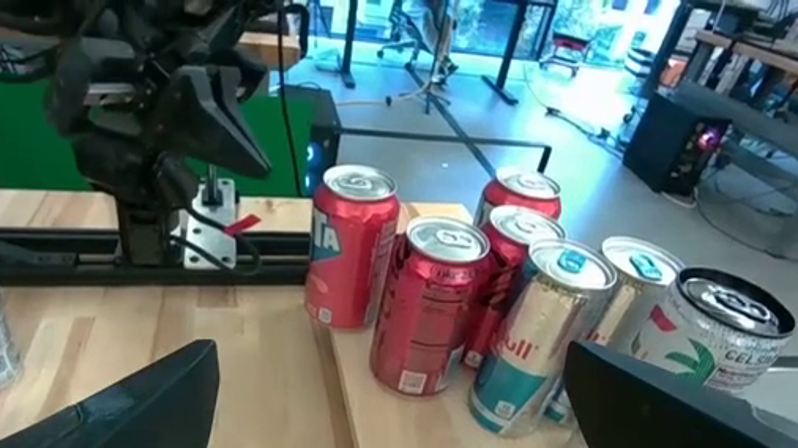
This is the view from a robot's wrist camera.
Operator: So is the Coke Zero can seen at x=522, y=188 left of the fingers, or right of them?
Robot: right
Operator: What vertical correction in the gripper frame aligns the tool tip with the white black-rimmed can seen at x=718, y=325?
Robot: down: 47 millimetres
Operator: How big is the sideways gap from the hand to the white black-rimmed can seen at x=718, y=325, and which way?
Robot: right: 157 millimetres
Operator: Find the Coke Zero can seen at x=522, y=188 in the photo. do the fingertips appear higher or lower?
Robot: lower
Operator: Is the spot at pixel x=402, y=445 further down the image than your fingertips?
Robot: yes
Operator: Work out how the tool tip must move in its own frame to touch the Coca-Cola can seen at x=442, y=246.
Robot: right: 42 millimetres; down: 37 millimetres; forward: 207 millimetres
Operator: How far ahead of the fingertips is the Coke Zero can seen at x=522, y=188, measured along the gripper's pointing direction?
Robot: 307 millimetres
